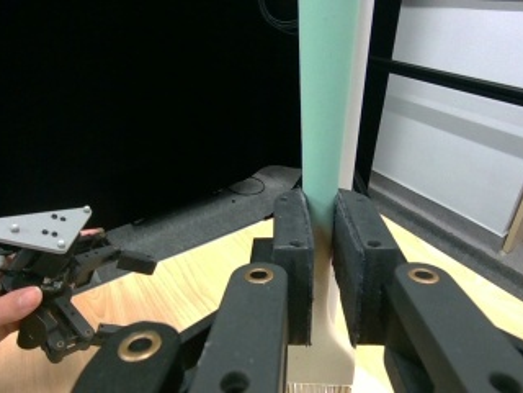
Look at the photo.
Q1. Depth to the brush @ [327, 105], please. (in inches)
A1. roughly 3.2 in

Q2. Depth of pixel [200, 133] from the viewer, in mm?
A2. roughly 1597 mm

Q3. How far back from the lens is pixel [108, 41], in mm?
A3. roughly 1220 mm

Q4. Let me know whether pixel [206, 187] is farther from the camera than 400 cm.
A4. no

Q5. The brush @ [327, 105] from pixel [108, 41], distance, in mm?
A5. roughly 1348 mm

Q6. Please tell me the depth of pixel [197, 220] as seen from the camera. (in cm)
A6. roughly 169.8 cm

